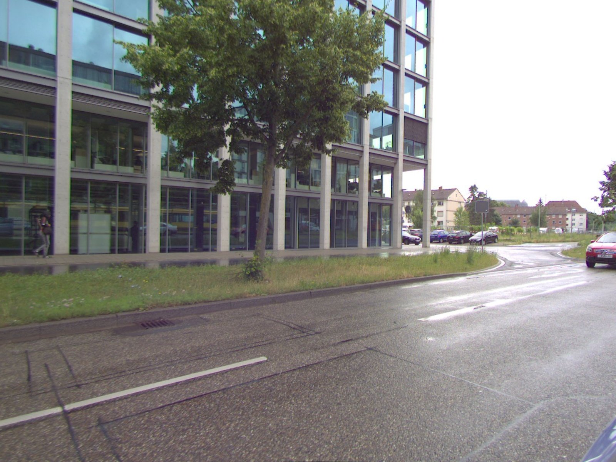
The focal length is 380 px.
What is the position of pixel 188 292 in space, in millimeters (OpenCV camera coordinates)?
(-2529, 1245, 8252)

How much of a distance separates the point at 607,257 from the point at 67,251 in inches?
962

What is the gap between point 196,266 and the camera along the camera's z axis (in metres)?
13.5

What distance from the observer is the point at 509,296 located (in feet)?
28.3

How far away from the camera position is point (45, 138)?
17.9 m

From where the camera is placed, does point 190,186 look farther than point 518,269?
Yes

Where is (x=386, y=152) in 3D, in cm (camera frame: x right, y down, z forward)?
(621, -591, 2968)

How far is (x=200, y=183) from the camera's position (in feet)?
73.1

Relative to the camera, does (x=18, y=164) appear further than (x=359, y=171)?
No

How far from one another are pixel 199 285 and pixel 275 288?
73.0 inches

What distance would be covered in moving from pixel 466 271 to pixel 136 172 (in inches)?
657

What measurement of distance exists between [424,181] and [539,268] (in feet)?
60.8

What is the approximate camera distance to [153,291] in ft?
26.6

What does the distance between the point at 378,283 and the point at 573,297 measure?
451cm

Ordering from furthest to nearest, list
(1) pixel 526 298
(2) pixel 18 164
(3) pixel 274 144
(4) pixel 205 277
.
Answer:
(2) pixel 18 164 > (4) pixel 205 277 > (3) pixel 274 144 > (1) pixel 526 298

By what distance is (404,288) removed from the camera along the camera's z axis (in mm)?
9724

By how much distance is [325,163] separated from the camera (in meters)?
25.7

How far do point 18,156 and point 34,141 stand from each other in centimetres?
91

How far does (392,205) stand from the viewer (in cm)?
3309

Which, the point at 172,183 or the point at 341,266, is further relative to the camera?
the point at 172,183

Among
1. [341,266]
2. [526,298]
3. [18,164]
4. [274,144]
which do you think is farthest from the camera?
[18,164]

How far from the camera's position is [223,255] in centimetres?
1917

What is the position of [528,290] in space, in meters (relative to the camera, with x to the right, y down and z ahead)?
(5.59, 1.44, 9.52)
